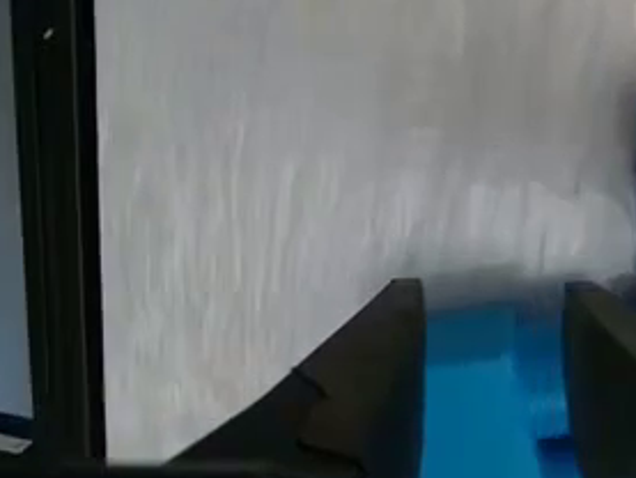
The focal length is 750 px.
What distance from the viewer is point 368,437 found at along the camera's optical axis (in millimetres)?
63

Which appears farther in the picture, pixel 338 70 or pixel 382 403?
pixel 338 70

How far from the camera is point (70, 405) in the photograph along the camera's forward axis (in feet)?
0.820

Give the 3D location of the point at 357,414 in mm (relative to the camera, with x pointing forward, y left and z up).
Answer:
(67, -4, -15)

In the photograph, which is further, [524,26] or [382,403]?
[524,26]

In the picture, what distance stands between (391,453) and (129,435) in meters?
0.191

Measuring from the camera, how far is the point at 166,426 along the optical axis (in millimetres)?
241

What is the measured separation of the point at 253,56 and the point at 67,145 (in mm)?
62

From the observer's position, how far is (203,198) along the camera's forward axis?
213mm

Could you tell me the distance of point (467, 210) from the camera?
190mm

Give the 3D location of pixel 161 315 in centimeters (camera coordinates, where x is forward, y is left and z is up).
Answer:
(22.9, 4.5, -2.2)

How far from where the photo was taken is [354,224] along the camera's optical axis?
0.660 ft

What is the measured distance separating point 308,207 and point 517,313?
62 mm

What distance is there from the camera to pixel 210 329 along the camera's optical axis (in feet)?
0.740

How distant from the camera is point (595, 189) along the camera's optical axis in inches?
7.02

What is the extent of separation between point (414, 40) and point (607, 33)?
4.7cm

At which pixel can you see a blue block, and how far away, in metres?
(494, 444), 0.176 metres
